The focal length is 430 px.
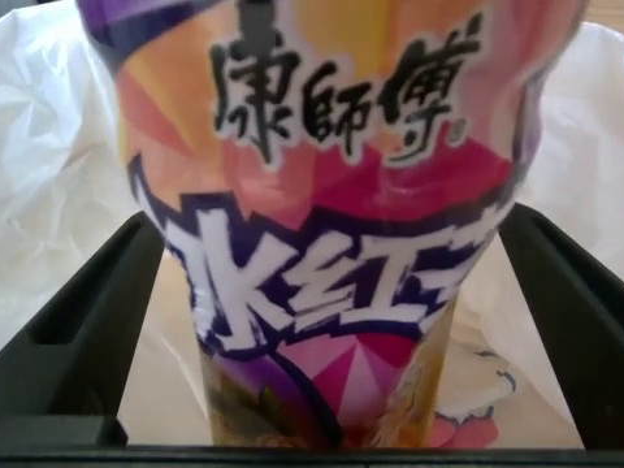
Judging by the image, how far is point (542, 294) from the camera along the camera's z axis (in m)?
0.101

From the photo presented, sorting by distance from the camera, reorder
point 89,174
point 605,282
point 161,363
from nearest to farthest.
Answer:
point 605,282 < point 89,174 < point 161,363

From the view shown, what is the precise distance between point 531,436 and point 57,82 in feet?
0.654

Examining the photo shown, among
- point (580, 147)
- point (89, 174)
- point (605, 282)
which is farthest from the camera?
point (89, 174)

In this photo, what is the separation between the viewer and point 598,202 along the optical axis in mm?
125

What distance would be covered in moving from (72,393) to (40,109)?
0.304 feet

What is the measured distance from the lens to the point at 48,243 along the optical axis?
0.475 ft

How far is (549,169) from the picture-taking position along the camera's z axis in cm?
12.6

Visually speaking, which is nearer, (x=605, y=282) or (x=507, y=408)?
(x=605, y=282)

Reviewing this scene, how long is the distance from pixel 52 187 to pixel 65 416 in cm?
10.1

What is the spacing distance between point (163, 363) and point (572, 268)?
0.490 ft

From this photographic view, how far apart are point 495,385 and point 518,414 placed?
0.041 feet

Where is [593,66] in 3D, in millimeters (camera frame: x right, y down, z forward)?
(72, -43, 110)

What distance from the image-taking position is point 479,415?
0.164 metres

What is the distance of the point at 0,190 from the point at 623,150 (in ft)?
0.585

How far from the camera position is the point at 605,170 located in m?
0.120

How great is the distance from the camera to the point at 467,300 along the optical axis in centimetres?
17.1

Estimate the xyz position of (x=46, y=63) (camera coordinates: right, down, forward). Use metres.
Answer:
(-0.076, -0.049, 0.119)

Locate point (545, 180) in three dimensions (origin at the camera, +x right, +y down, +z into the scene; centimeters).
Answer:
(7.0, -1.6, 12.8)

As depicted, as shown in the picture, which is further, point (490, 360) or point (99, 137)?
point (490, 360)

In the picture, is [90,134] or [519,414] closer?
[90,134]

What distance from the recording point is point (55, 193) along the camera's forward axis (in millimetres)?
139

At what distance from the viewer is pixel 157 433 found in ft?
0.511
